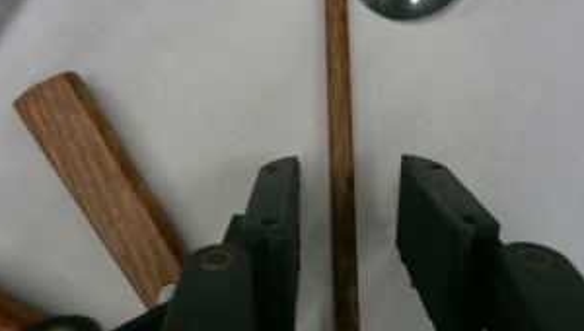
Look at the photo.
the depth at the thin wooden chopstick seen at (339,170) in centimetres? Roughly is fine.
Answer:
About 11 cm.
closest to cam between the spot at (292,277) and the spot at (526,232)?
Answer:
The spot at (292,277).
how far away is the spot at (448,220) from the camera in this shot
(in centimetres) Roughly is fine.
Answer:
About 7 cm.
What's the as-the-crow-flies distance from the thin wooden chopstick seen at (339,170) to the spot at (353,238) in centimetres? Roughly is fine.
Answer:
About 2 cm.
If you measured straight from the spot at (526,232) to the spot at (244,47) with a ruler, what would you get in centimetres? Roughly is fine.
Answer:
About 9 cm.
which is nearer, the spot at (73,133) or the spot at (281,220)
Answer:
The spot at (281,220).
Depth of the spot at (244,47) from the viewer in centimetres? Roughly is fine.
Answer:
About 12 cm.
